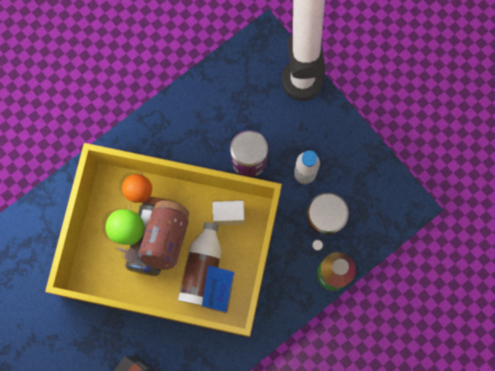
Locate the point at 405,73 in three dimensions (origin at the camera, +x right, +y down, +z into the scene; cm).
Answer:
(48.1, -34.0, 253.5)

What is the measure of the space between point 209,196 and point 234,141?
151 millimetres

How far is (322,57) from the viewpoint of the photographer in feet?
5.33

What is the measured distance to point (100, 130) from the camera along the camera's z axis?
250.7cm

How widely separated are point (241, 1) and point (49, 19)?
23.47 inches

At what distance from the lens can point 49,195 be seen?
69.24 inches

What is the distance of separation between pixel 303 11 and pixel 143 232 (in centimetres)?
55.4

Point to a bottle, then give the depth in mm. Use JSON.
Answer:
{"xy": [199, 263], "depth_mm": 1659}

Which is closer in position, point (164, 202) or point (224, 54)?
point (164, 202)

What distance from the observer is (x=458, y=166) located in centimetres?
247.6

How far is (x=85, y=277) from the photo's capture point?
1.72m

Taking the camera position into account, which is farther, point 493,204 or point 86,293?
point 493,204

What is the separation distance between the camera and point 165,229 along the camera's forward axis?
159.0 cm

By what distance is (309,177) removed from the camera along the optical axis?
169.3 centimetres

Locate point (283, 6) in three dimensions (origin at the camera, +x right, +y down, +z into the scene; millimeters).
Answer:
(111, -554, 2581)

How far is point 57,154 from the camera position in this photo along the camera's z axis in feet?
8.18

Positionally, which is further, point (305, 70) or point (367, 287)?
point (367, 287)

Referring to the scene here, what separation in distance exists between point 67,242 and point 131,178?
177 millimetres
